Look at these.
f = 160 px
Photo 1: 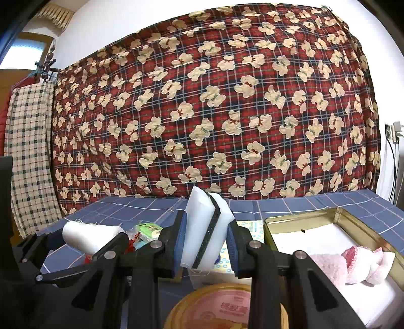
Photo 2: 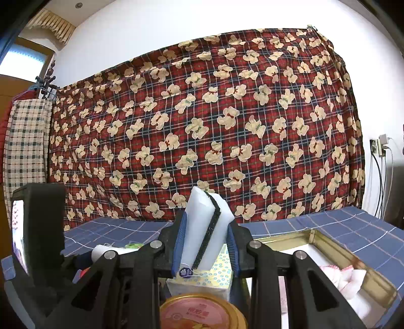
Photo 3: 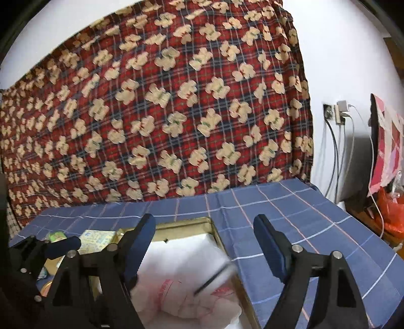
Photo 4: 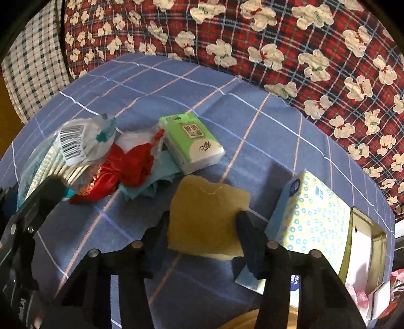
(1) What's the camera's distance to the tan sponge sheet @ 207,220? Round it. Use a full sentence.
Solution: The tan sponge sheet @ 207,220 is at a depth of 0.11 metres.
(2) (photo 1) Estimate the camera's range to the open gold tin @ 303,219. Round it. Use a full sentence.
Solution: Along the camera's viewing axis, the open gold tin @ 303,219 is 0.26 metres out.
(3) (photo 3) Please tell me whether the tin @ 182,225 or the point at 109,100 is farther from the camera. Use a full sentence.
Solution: Of the two, the tin @ 182,225 and the point at 109,100, the farther is the point at 109,100.
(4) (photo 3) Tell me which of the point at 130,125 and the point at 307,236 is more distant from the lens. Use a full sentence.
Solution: Checking the point at 130,125 against the point at 307,236, the farther from the camera turns out to be the point at 130,125.
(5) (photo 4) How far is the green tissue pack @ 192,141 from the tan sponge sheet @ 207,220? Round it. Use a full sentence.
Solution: Measured point to point, the green tissue pack @ 192,141 and the tan sponge sheet @ 207,220 are 0.08 metres apart.
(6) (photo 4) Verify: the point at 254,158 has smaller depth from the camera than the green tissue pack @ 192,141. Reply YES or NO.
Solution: NO
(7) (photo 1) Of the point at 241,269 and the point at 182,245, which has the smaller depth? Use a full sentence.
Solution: Looking at the point at 241,269 and the point at 182,245, the camera sits closer to the point at 241,269.
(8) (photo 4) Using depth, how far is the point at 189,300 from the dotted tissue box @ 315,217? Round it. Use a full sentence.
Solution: Taking depth into account, the point at 189,300 and the dotted tissue box @ 315,217 are 0.14 metres apart.
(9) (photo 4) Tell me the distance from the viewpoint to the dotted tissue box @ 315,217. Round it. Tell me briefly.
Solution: The depth of the dotted tissue box @ 315,217 is 0.11 metres.
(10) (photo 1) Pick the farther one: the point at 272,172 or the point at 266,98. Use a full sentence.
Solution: Looking at the point at 272,172 and the point at 266,98, the one further back is the point at 272,172.
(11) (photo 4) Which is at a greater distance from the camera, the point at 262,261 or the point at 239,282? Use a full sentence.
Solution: Of the point at 262,261 and the point at 239,282, the one with the larger depth is the point at 239,282.
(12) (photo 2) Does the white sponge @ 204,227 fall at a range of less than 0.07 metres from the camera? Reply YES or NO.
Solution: NO
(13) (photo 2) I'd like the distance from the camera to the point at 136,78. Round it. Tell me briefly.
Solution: The point at 136,78 sits 0.51 metres from the camera.
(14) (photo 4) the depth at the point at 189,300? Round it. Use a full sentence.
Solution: Measured from the camera, the point at 189,300 is 0.11 metres away.
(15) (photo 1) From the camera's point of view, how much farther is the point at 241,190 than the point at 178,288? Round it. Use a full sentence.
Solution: The front-to-back separation from the point at 178,288 back to the point at 241,190 is 0.33 metres.
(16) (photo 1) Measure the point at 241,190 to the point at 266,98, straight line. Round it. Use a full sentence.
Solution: Measured point to point, the point at 241,190 and the point at 266,98 are 0.31 metres apart.
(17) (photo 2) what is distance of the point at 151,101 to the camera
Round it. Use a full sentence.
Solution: By my estimate, the point at 151,101 is 0.54 metres from the camera.
